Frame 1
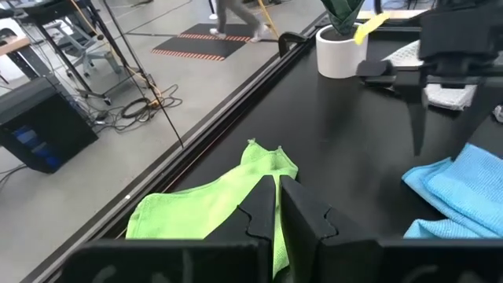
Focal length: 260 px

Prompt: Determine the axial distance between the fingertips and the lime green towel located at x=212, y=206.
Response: 185 mm

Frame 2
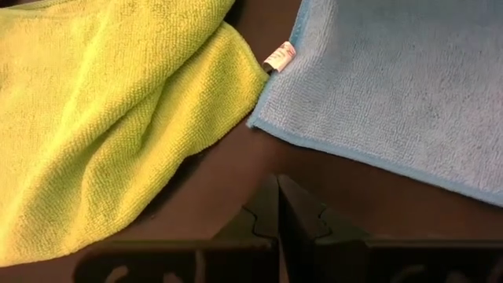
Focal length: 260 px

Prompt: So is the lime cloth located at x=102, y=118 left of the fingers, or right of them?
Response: left

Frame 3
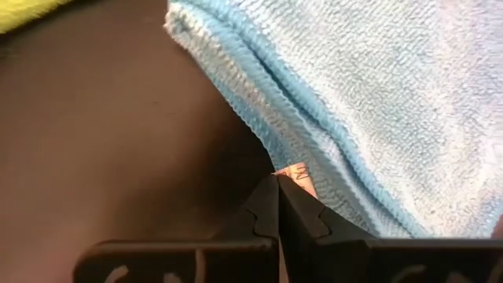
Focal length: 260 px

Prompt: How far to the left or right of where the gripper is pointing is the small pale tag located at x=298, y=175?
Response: 8 mm to the right

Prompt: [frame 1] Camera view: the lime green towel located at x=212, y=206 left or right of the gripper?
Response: left

